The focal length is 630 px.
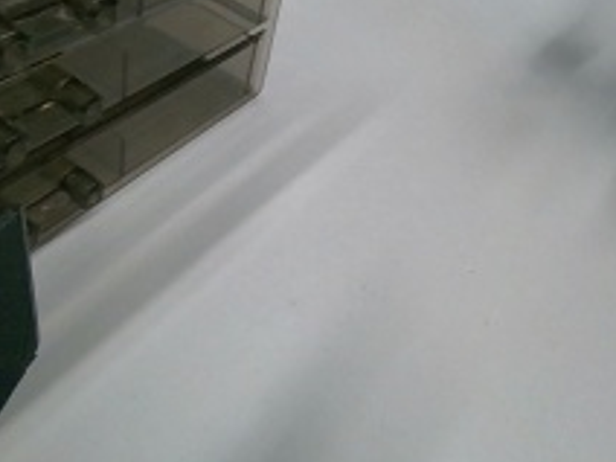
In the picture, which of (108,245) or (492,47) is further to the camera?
(492,47)

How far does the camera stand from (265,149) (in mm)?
261

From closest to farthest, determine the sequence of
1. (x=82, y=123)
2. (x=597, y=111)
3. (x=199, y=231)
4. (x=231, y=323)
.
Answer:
(x=82, y=123)
(x=231, y=323)
(x=199, y=231)
(x=597, y=111)

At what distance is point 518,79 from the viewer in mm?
343

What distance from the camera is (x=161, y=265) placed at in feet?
0.70

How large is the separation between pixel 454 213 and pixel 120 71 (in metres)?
0.15

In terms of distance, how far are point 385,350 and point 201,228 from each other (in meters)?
0.08

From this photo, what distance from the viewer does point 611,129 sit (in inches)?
13.10

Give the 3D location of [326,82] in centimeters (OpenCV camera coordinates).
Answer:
(0.9, -7.1, 30.0)

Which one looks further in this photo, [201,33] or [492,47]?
[492,47]

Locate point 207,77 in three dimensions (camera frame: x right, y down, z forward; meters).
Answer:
(-0.037, -0.058, 0.231)

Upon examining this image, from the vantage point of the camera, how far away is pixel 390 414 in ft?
0.65

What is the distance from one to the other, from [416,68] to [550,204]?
0.327 feet

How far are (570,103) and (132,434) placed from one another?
28.0cm

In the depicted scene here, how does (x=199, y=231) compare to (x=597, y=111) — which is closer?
(x=199, y=231)

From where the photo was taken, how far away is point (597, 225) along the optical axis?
281 mm

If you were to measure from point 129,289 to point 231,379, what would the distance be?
0.04 m

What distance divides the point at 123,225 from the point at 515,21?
28.5cm

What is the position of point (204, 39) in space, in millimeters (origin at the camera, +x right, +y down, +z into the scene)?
(-36, -66, 212)

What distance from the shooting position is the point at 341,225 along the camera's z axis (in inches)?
9.62

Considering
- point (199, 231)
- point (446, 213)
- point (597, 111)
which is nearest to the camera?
point (199, 231)

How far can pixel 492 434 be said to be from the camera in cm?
20.4

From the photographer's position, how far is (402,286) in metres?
0.23
